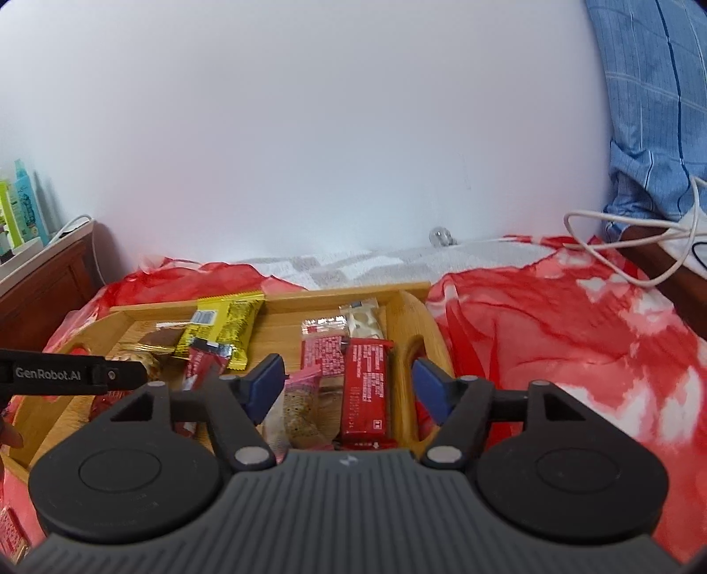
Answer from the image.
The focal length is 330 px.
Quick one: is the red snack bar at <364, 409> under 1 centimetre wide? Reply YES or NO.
NO
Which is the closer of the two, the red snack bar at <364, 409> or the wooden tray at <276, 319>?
The red snack bar
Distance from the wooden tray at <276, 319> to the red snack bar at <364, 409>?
Approx. 15.0 centimetres
